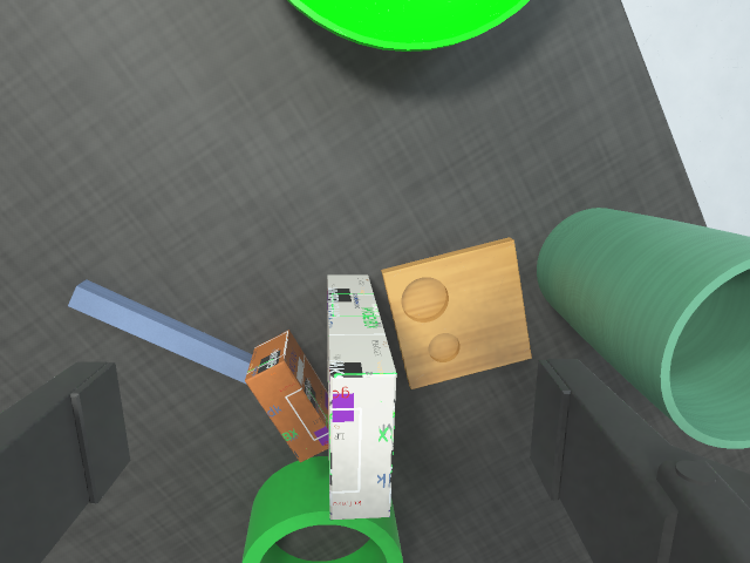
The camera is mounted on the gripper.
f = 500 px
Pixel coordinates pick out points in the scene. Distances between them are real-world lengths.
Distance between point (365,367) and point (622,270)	11.9 cm
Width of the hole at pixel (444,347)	1.9 cm
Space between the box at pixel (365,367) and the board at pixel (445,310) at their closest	0.8 cm
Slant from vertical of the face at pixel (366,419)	90°
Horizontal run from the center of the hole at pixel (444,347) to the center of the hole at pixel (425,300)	3.3 cm
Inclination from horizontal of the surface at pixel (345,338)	90°
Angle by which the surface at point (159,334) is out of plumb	90°
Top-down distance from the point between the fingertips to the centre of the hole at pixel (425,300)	6.6 cm
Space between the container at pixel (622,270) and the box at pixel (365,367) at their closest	9.4 cm
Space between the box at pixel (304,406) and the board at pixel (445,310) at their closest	4.7 cm
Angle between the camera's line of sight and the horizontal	72°
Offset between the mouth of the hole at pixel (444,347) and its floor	0.4 cm
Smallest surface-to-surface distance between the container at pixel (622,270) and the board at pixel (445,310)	1.2 cm
